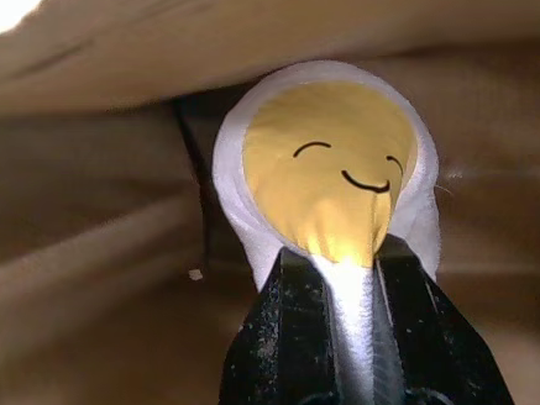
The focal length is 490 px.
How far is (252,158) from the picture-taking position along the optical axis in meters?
0.09

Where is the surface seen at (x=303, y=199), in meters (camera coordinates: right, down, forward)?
(0.006, -0.001, 0.084)

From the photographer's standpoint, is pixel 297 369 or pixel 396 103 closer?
pixel 297 369

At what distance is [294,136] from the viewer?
9.1 centimetres

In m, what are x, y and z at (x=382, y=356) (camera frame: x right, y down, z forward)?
(0.017, 0.023, 0.072)

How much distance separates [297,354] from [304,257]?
2.1 centimetres

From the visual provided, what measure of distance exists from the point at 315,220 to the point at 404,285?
1.8cm

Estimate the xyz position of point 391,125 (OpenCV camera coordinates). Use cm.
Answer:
(2.4, -1.5, 9.4)

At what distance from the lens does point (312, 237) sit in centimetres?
8.2

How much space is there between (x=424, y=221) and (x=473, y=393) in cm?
5.6

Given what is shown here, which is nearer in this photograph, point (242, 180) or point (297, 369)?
point (297, 369)

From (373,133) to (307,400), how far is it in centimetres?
5.0

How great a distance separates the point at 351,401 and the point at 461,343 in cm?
1.9

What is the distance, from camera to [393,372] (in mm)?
67

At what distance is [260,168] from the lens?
92mm

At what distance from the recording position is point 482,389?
6.4cm

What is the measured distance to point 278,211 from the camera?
87 mm

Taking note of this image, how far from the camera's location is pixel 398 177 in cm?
8.6

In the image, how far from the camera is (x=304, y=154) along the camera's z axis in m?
0.09
